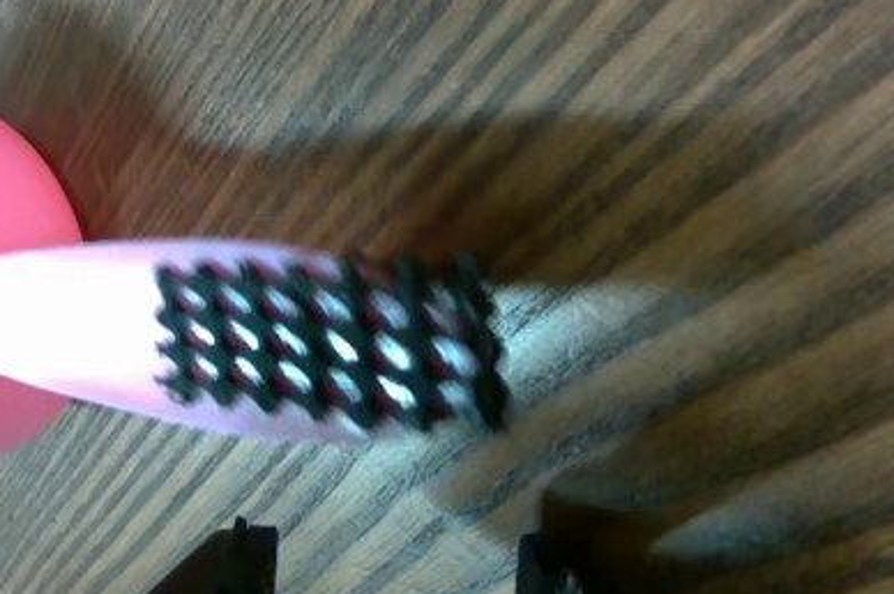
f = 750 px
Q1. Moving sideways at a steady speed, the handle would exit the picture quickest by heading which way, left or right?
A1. left

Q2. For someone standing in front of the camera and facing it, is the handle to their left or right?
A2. right

